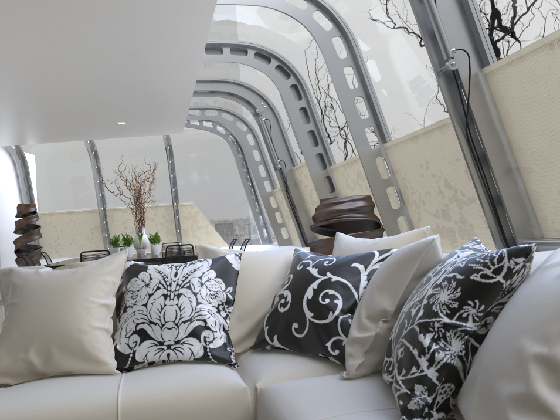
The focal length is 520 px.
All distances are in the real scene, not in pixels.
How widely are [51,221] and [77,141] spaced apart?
6.14ft

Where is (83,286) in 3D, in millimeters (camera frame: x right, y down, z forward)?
(-822, 320, 2174)

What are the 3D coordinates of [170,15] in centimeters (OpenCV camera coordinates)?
(-94, -166, 443)

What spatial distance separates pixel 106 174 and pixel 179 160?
1584mm

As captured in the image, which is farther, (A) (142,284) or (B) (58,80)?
(B) (58,80)

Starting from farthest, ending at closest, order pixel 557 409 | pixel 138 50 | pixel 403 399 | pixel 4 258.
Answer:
pixel 4 258, pixel 138 50, pixel 403 399, pixel 557 409

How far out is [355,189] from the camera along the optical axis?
5.79m

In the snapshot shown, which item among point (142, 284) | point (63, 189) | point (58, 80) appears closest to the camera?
point (142, 284)

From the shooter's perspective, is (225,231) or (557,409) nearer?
(557,409)

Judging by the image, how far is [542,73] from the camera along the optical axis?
2822 mm

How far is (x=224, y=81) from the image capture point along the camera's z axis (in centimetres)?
755

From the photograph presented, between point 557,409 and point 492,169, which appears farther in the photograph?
point 492,169

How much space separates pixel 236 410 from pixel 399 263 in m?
0.78

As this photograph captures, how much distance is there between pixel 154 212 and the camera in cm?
1105

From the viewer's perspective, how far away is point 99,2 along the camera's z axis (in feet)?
13.5

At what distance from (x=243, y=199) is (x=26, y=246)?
4307 millimetres

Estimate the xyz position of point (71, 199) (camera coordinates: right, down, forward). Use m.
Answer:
(-4.43, -0.23, 11.04)

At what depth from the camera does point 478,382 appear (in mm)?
1153

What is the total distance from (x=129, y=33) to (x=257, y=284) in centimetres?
331

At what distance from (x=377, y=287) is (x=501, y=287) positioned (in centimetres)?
57

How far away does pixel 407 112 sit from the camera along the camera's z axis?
4.36m

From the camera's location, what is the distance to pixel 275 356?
84.3 inches

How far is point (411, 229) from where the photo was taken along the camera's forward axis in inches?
192
